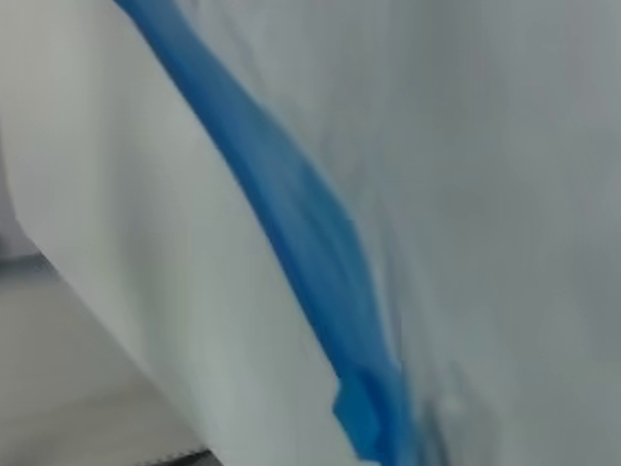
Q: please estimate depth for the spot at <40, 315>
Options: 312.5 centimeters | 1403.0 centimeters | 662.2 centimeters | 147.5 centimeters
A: 147.5 centimeters
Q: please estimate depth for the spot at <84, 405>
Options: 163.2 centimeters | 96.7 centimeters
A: 163.2 centimeters
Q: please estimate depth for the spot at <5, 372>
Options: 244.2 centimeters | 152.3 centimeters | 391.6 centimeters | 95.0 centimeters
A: 152.3 centimeters
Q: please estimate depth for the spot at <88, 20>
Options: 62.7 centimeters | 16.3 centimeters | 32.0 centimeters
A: 62.7 centimeters
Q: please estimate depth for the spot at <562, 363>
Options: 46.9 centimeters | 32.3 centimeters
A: 32.3 centimeters
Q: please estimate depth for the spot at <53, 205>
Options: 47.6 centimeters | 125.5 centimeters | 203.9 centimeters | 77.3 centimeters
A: 77.3 centimeters
